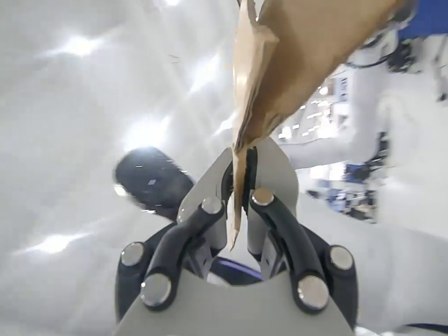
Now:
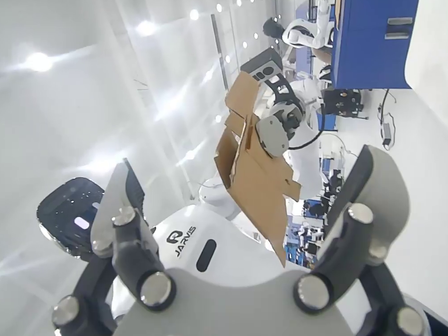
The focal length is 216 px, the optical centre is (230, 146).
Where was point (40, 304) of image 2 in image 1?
[107, 260]
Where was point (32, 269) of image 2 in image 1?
[97, 231]
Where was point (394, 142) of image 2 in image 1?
out of view
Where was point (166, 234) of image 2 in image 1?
hidden
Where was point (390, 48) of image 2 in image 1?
out of view
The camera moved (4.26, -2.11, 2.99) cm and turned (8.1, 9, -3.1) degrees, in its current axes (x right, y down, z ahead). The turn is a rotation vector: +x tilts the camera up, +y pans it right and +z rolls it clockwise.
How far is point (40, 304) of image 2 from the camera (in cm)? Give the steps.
In image 1: (107, 260)
Lens distortion: too large to triangulate
Estimated depth ~ 296.1 cm
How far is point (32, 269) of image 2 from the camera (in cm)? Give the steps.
In image 1: (97, 231)
Lens distortion: too large to triangulate
Estimated depth ~ 291.2 cm
